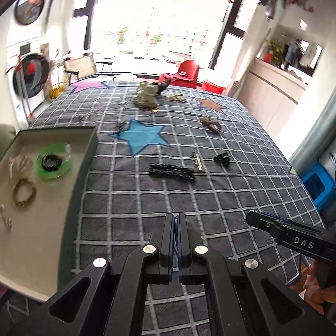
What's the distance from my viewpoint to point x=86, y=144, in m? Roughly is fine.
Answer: 0.28 metres.
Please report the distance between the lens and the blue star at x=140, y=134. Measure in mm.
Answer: 340 millimetres.
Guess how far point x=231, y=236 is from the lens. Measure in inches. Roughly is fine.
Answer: 8 inches.
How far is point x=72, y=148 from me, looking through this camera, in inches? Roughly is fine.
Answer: 11 inches.
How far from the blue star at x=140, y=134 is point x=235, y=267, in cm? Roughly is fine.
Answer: 32 centimetres.
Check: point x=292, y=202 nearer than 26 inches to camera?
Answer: Yep.
